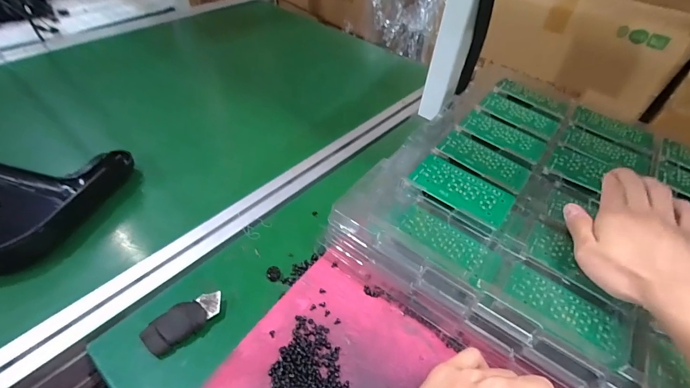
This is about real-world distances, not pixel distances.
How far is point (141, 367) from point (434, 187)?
32.7 centimetres

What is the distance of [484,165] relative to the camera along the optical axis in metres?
0.44

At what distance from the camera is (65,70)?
0.71m

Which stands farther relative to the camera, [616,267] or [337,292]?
[337,292]

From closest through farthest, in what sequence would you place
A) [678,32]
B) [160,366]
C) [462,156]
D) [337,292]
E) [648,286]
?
[648,286], [160,366], [337,292], [462,156], [678,32]

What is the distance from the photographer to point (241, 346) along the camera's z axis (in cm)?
33.1

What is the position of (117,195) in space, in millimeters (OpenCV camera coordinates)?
(-282, 2, 453)

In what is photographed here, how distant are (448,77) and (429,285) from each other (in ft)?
1.19

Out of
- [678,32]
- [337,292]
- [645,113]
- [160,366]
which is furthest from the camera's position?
[645,113]

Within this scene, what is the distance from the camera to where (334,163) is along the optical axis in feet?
1.80

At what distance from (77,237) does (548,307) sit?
490 mm

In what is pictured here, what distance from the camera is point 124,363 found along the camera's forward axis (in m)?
0.32

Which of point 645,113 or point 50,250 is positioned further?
point 645,113

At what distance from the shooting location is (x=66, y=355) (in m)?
0.33

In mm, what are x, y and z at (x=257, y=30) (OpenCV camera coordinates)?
(-224, -420, 944)

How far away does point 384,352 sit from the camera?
0.34 metres

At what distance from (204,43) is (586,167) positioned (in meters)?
0.86

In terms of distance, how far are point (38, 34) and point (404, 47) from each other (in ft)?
2.72

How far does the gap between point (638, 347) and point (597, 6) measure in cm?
73.5

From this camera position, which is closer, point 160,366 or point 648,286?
point 648,286

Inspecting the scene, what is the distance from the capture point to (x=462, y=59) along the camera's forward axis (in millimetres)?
576

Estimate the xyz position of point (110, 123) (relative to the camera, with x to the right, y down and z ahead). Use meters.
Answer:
(-0.345, -0.104, 0.539)

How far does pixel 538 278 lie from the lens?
13.73 inches
